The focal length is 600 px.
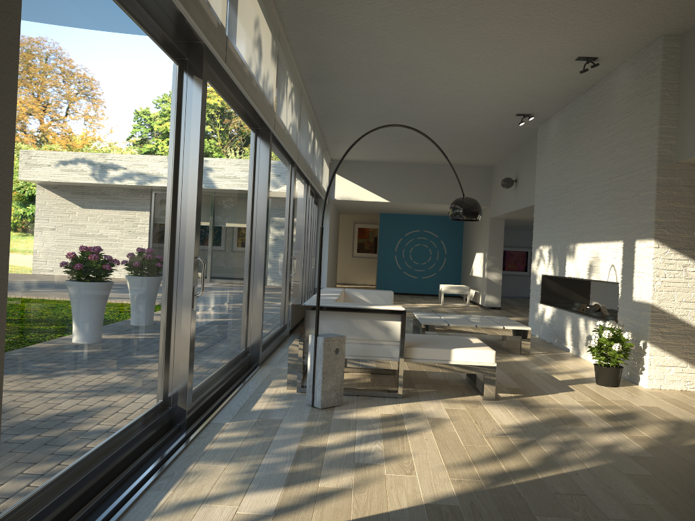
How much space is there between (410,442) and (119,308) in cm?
172

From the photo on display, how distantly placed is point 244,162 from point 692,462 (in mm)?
3683

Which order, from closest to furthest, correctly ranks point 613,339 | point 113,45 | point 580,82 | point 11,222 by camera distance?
point 11,222 < point 113,45 < point 613,339 < point 580,82

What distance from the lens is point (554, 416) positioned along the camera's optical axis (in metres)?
4.07

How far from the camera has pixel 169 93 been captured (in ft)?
10.8

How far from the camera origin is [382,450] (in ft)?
10.5

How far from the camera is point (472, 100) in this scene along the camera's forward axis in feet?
25.0

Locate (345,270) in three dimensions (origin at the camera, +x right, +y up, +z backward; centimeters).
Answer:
(-6, -59, -2024)

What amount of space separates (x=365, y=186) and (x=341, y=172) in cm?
59

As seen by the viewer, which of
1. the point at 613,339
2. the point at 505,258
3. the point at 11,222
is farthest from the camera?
the point at 505,258

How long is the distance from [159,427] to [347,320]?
1658 millimetres

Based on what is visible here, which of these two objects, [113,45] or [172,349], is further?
[172,349]

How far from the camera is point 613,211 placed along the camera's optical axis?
604 cm

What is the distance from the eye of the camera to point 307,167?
328 inches

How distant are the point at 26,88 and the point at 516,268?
54.2 ft

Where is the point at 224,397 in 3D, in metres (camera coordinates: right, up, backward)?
(-0.85, -1.00, -4.16)

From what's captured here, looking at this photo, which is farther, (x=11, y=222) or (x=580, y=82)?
(x=580, y=82)

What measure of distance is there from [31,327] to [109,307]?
0.62 meters

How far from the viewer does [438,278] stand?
1633cm

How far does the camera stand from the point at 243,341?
524 centimetres

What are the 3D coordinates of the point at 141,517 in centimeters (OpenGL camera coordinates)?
(-78, -100, -228)

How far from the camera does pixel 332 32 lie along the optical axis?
551cm
